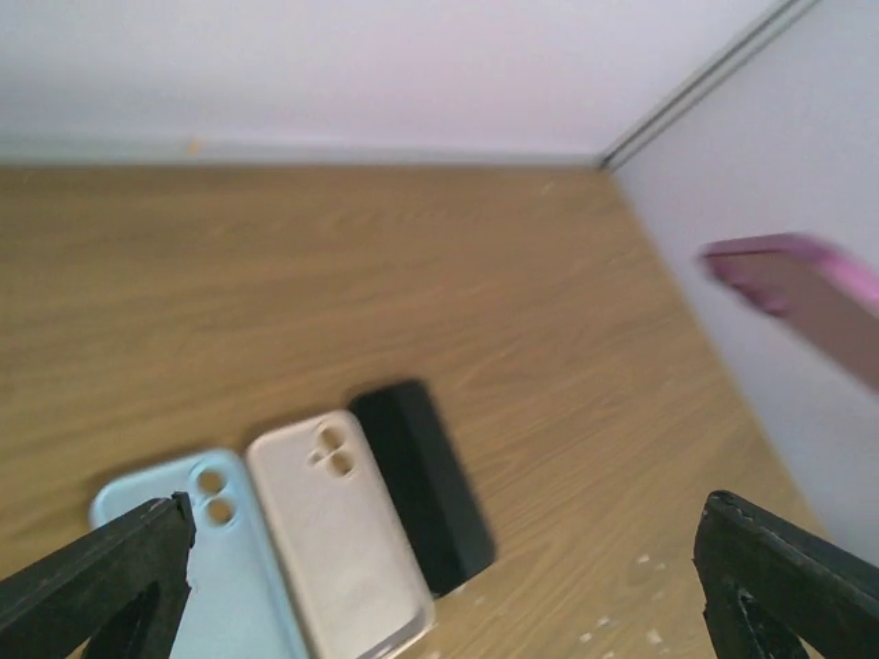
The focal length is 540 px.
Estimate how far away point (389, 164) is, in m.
0.521
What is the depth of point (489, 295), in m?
0.518
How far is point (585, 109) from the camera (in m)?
0.664
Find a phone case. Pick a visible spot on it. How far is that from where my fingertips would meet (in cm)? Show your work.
Where the fingertips would meet: pixel (441, 528), depth ≈ 9.5 cm
Phone case: pixel (359, 586), depth ≈ 32.8 cm
Ahead = object depth − fingertip depth = 32.8 − 9.5 = 23.3 cm
Right of the fingertips ≈ -4.9 cm
Down from the fingertips ≈ 12.0 cm
Total distance = √(ahead² + right² + down²) = √(23.3² + (-4.9)² + 12.0²) = 26.7 cm
